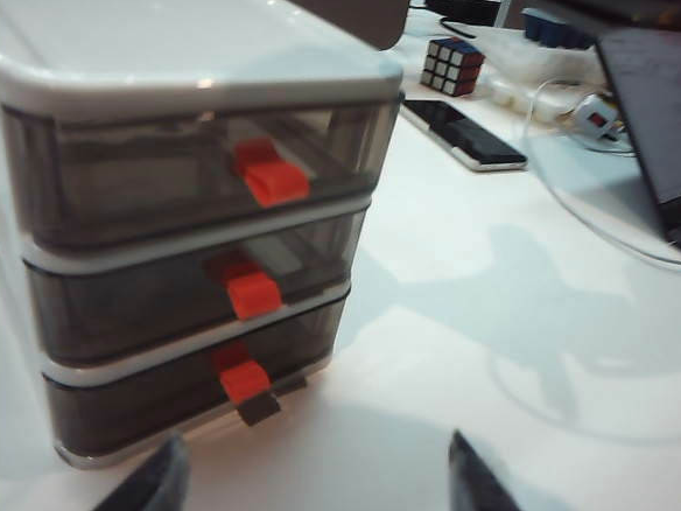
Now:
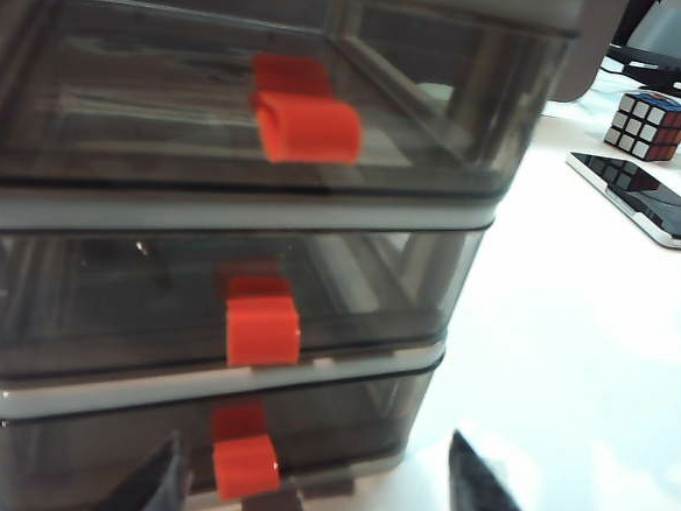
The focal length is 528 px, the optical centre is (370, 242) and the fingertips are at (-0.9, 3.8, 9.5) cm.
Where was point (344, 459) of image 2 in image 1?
[296, 366]
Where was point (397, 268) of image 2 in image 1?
[310, 239]
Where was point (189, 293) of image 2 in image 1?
[186, 283]
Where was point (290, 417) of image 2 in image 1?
[264, 345]
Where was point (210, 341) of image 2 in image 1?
[214, 309]
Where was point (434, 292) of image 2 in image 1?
[338, 249]
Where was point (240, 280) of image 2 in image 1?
[230, 268]
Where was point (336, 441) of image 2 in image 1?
[291, 356]
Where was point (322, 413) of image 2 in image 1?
[282, 339]
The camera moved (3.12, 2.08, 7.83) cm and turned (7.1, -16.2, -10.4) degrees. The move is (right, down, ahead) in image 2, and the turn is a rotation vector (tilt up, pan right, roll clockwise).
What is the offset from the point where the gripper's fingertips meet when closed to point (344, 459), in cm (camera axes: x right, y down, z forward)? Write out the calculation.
Same point in image 1: (296, 366)
Lens distortion: small
With the camera's turn undone = (296, 366) rotated by (-7.1, 16.2, 10.4) degrees = (418, 434)
Shift in x = 418 − 344 = 74 px
Pixels from centre = 418 − 370 = 48 px
Depth = (focal length × move right − pixels from centre × move ahead) ÷ shift = (528 × 3.12 − 48 × 7.83) ÷ 74 = (1647.36 − 375.84) ÷ 74 = 1271.52 ÷ 74 = 17.2 cm
Right of the camera = (x − centre x) × depth ÷ focal length = (344 − 370) × 17.2 ÷ 528 = -0.8 cm
Down from the camera = (y − centre y) × depth ÷ focal length = (459 − 242) × 17.2 ÷ 528 = 7.1 cm
From the fingertips = (right, down, depth) − fingertips = (-0.8, 7.1, 17.2) − (-0.9, 3.8, 9.5) = (0.1, 3.3, 7.7) cm
Is that point where the fingertips would close? no
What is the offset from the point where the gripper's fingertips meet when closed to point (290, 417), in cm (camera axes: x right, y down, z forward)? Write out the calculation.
Same point in image 1: (264, 345)
Lens distortion: small
With the camera's turn undone = (264, 345) rotated by (-7.1, 16.2, 10.4) degrees = (390, 404)
Shift in x = 390 − 290 = 100 px
Pixels from centre = 390 − 370 = 20 px
Depth = (focal length × move right − pixels from centre × move ahead) ÷ shift = (528 × 3.12 − 20 × 7.83) ÷ 100 = (1647.36 − 156.6) ÷ 100 = 1490.76 ÷ 100 = 14.9 cm
Right of the camera = (x − centre x) × depth ÷ focal length = (290 − 370) × 14.9 ÷ 528 = -2.3 cm
Down from the camera = (y − centre y) × depth ÷ focal length = (417 − 242) × 14.9 ÷ 528 = 4.9 cm
From the fingertips = (right, down, depth) − fingertips = (-2.3, 4.9, 14.9) − (-0.9, 3.8, 9.5) = (-1.4, 1.1, 5.4) cm
Is that point where the fingertips would close? no
